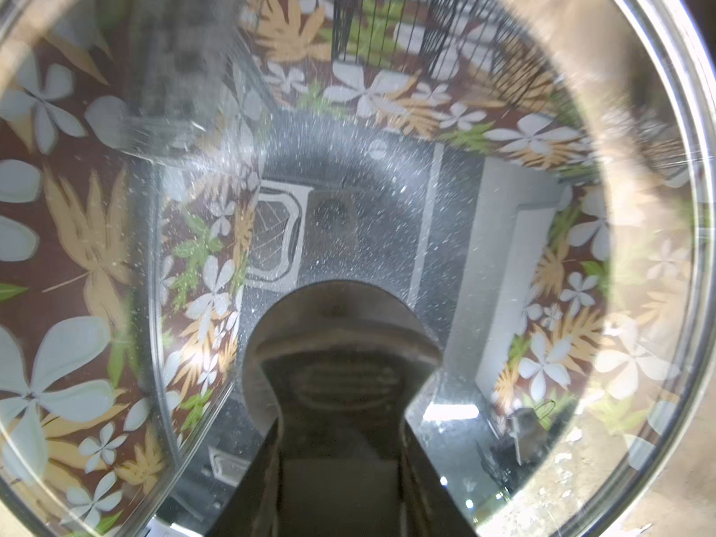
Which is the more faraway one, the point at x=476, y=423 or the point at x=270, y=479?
The point at x=476, y=423.

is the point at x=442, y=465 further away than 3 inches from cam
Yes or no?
Yes.

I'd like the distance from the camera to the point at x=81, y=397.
About 4.5 inches.

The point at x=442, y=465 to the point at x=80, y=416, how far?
About 6.5 inches.

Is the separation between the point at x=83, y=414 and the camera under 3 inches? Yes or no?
No.

